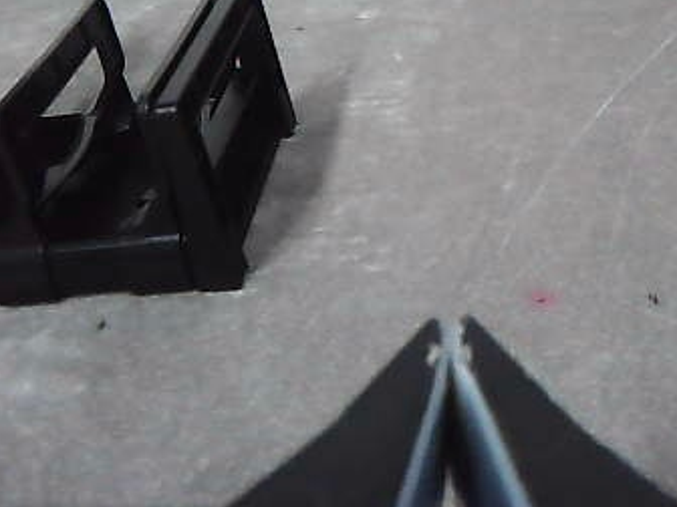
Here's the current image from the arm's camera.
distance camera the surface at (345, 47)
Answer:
49.1 cm
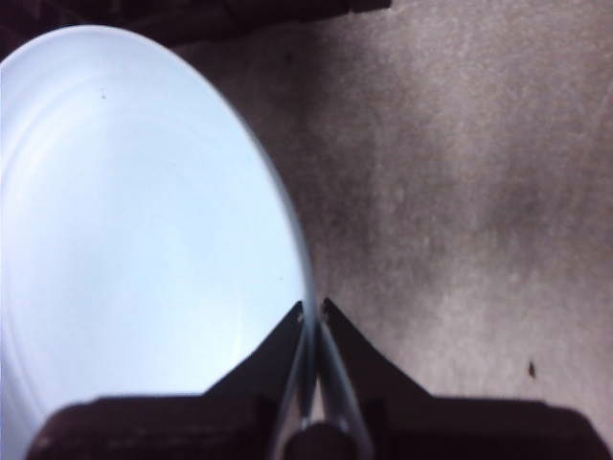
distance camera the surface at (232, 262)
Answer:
15.9 cm
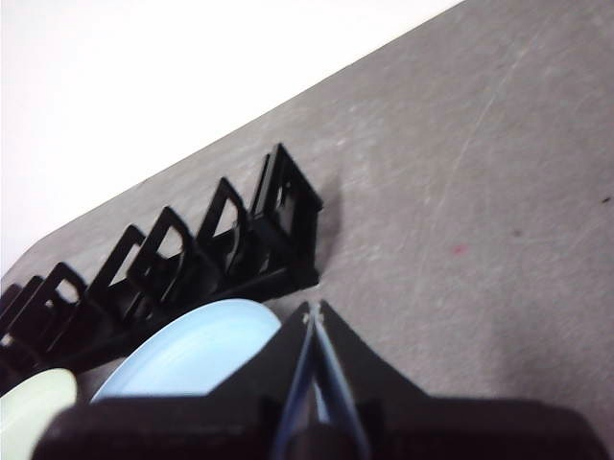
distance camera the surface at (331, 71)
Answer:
75.6 cm
